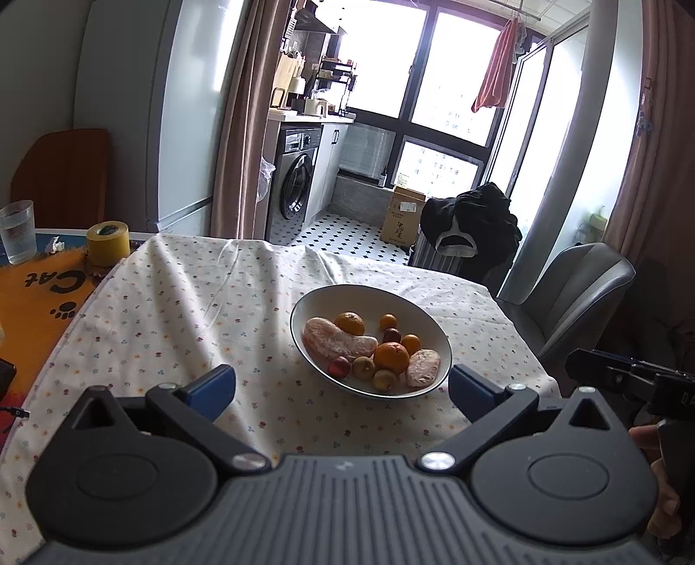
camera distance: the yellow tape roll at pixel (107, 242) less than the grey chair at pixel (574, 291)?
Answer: yes
